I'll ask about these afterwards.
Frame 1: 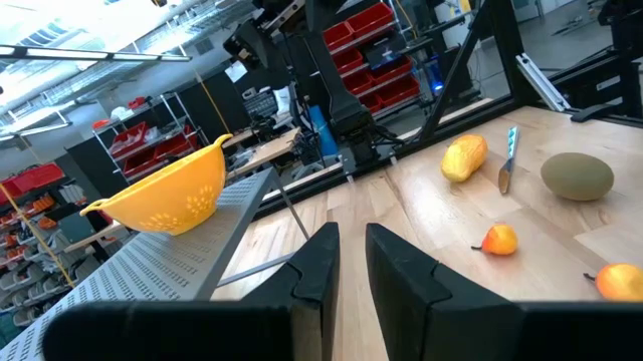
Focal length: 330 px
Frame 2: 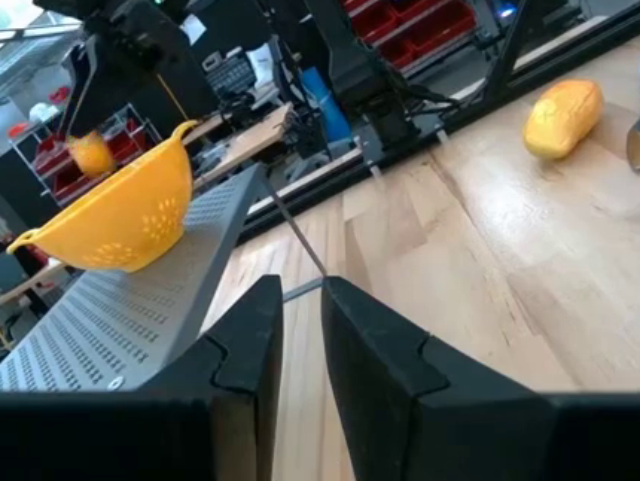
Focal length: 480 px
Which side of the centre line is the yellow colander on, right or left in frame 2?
left
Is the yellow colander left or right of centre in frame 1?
left
